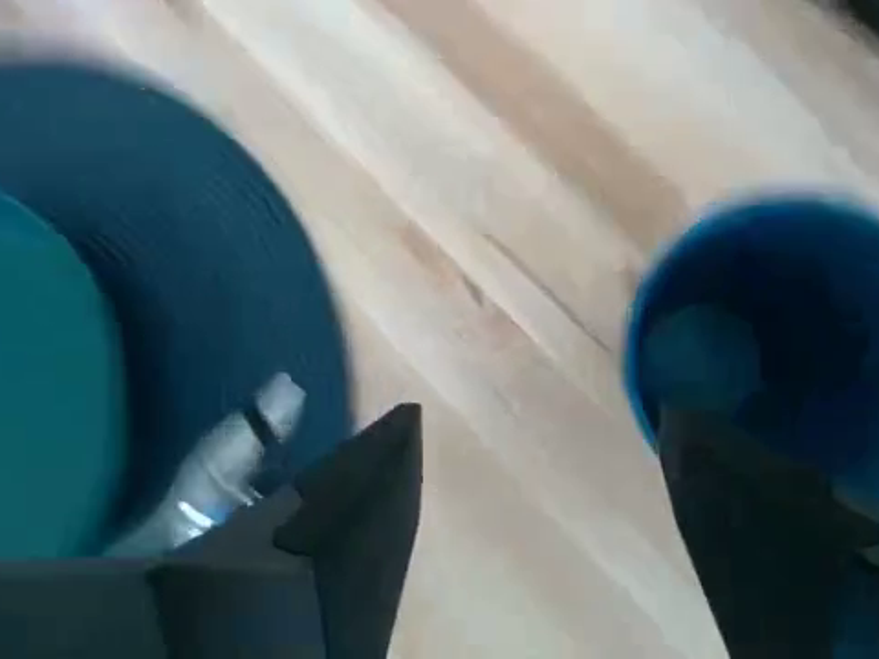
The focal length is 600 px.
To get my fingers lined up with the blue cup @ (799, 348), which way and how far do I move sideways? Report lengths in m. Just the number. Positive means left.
-0.101
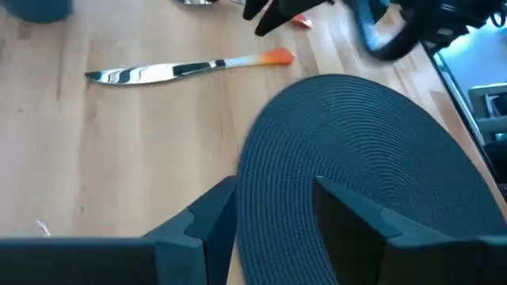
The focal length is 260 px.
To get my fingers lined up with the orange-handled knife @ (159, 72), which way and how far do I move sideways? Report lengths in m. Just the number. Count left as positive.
0.106
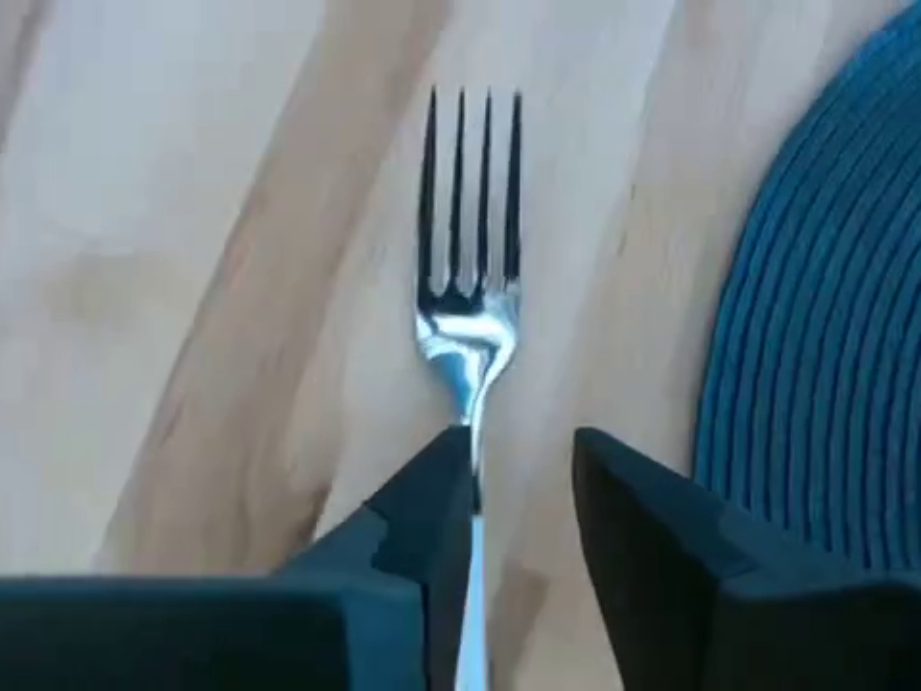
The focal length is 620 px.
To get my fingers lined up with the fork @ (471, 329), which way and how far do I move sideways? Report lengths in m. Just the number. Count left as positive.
0.011
